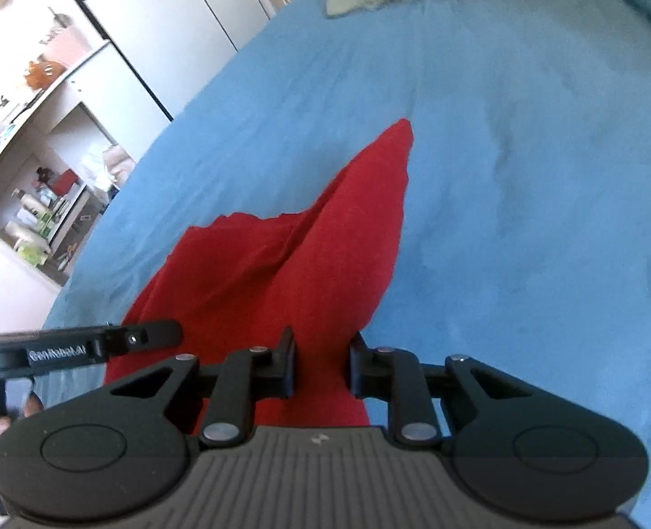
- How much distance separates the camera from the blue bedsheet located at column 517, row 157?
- approx. 11.7 inches
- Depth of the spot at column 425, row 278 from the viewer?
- approx. 10.3 inches
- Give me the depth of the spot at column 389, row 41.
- approx. 23.4 inches
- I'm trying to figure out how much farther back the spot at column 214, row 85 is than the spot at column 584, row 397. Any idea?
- approx. 23.9 inches
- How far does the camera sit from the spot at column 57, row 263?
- approx. 33.4 inches
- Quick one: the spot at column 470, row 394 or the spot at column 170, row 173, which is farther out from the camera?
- the spot at column 170, row 173
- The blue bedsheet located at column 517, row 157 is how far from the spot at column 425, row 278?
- approx. 6.9 inches
